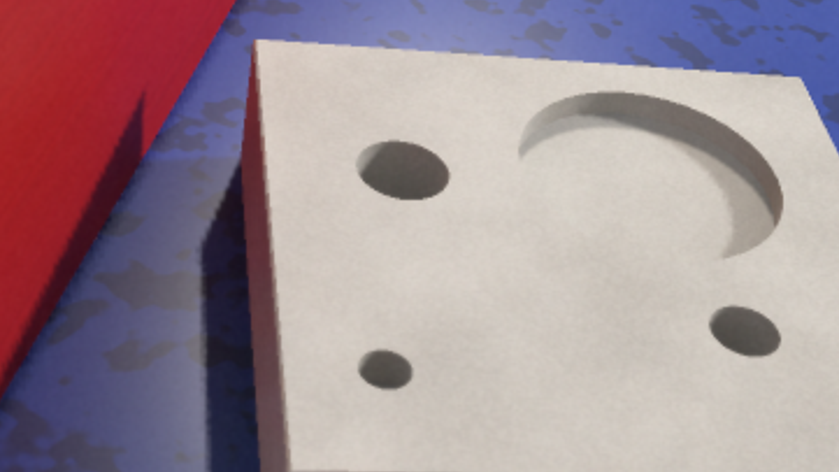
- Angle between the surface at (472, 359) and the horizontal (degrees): 0 deg
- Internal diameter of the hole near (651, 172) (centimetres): 4.7 cm
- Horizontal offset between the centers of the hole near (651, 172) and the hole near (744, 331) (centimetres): 4.0 cm
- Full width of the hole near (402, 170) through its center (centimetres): 1.6 cm
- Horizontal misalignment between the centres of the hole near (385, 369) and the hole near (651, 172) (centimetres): 7.2 cm
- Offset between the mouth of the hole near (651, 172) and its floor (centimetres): 0.5 cm
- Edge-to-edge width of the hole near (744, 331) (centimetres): 1.1 cm
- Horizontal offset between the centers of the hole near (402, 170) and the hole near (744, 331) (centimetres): 6.2 cm
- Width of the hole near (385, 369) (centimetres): 0.8 cm
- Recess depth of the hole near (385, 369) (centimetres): 0.7 cm
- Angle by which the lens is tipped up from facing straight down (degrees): 51 deg
